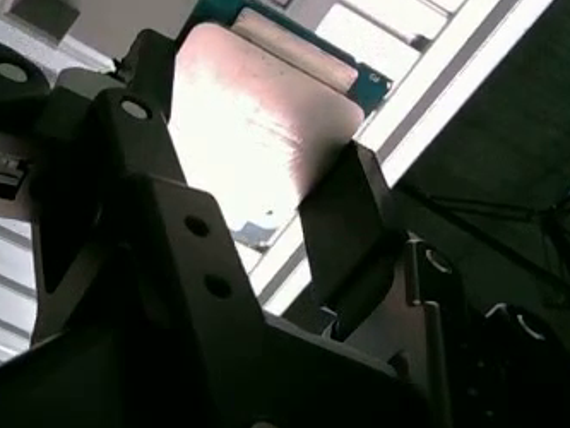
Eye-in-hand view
**Using depth, how far is the spot at (74, 77) from the spot at (326, 9) in inches? A rough figure will do. Leave out the unit.**
9

**Estimate depth: the spot at (533, 194). Give it in inches. A rough figure will do. Leave out the unit.**
56

**camera to the spot at (209, 322) distance pls
Give it in inches. A rough figure will do. Leave out the unit.**
3

**Camera-to-spot at (442, 310) range in inches? A rough figure will do. Leave out the unit.**
4

**What's the distance from my viewpoint to the spot at (206, 175) in inches? A rough figure will do. Leave out the unit.**
6

**Taking 6 inches as the threshold, is the spot at (74, 77) beyond it from the camera?**
No

**Give me the range from the camera to the spot at (177, 23). Give it in inches. A rough figure will do. Leave out the unit.**
13

**Say the depth of the spot at (326, 9). Give it in inches. A rough figure will do. Leave out the unit.**
13

